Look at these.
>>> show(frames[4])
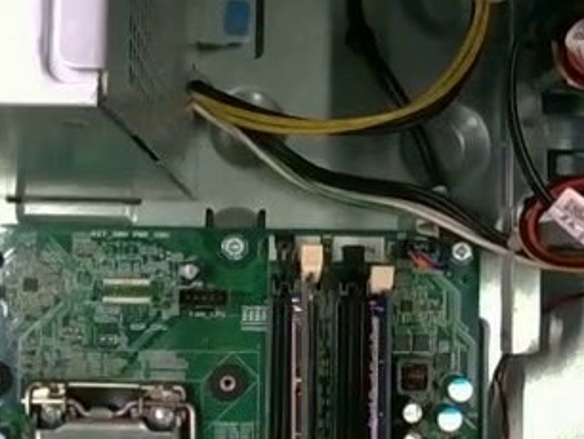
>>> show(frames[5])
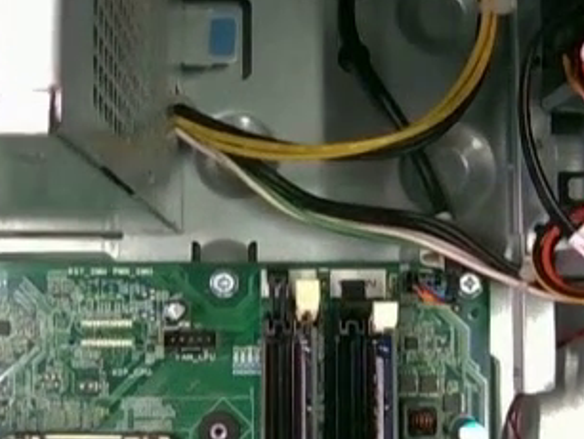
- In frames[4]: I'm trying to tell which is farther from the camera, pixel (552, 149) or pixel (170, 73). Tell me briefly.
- Pixel (552, 149) sits farther back.
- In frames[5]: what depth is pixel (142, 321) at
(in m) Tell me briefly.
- That's 0.220 m.
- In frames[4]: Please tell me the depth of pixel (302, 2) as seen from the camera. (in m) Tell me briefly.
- Around 0.258 m.
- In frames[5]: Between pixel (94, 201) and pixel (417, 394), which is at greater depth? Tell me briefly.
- I'd go with pixel (417, 394).
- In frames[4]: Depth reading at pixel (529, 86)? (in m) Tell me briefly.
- It's about 0.253 m away.
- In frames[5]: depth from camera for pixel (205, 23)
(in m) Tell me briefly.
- Roughly 0.239 m.
